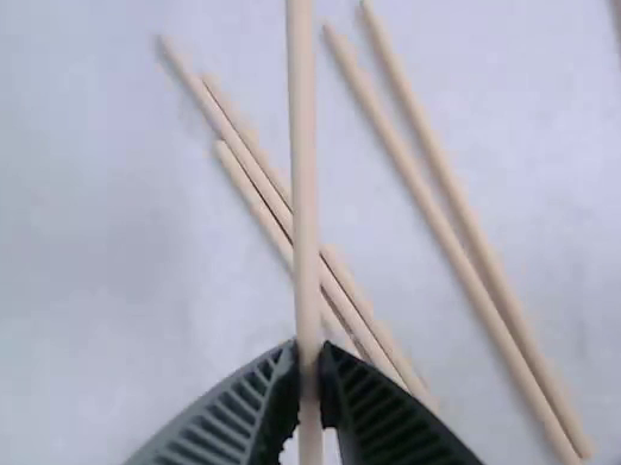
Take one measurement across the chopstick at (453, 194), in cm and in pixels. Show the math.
Physical span ≈ 19.1 cm
Edges: (363, 12), (584, 458)
Span in pixels = √((584 - 363)² + (458 - 12)²) = 498 px
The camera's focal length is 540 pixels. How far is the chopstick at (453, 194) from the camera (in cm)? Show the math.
Depth = focal length · physical span / span in pixels = 540 · 19.1 / 498 = 20.7 cm
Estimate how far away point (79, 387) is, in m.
0.22
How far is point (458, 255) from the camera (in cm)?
20.8
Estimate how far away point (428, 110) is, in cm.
20.9
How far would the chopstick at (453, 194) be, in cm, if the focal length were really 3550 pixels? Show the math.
Depth = focal length · physical span / span in pixels = 3550 · 19.1 / 498 = 136.2 cm
